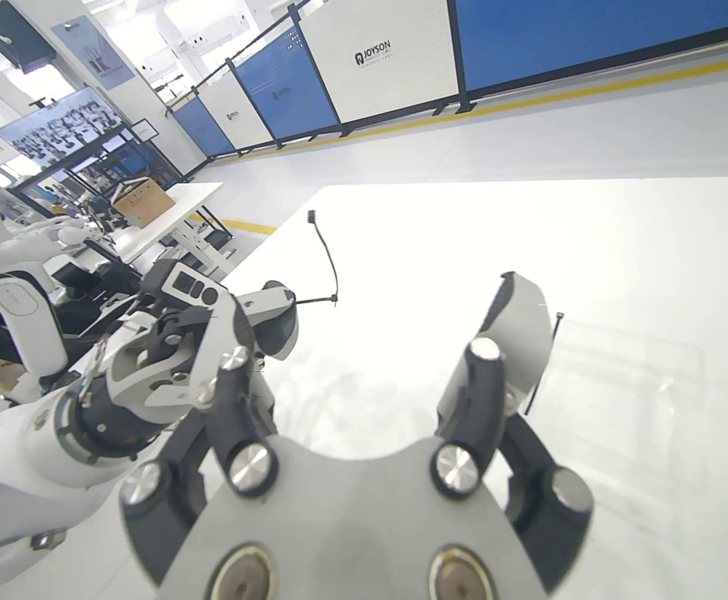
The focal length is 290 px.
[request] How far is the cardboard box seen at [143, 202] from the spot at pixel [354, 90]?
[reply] 214.5 centimetres
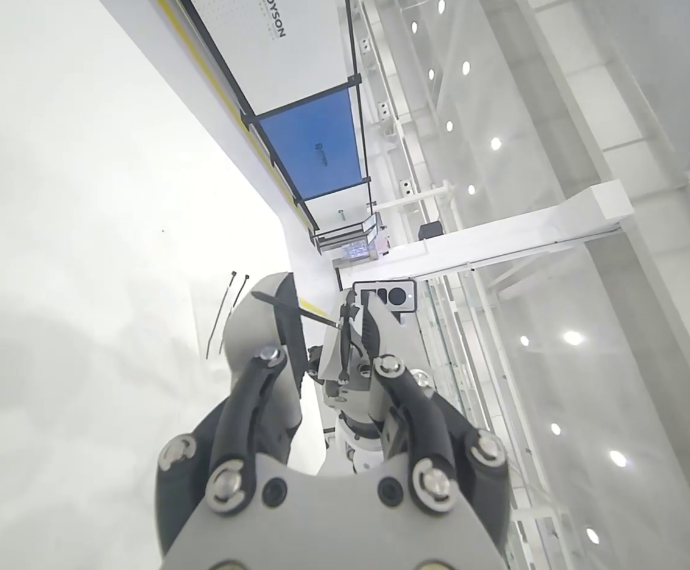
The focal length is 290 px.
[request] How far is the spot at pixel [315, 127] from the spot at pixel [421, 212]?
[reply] 324.2 centimetres
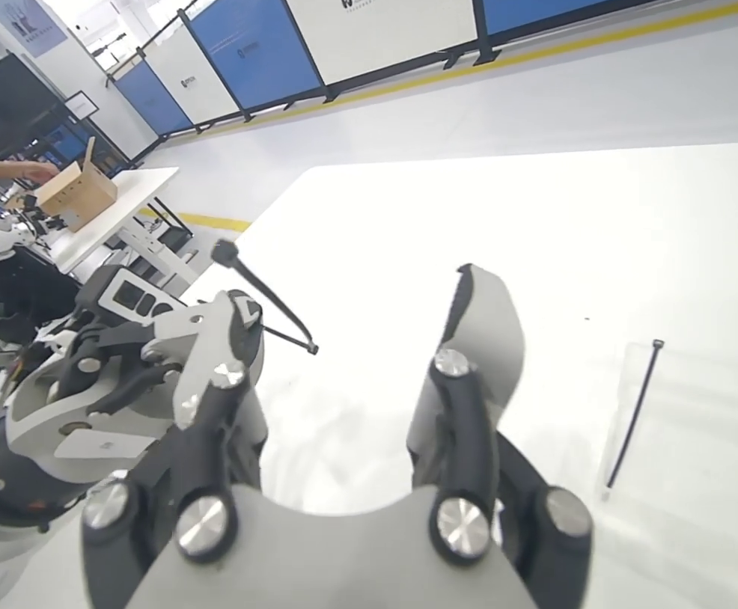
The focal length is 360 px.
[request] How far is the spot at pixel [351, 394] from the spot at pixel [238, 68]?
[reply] 388.3 centimetres
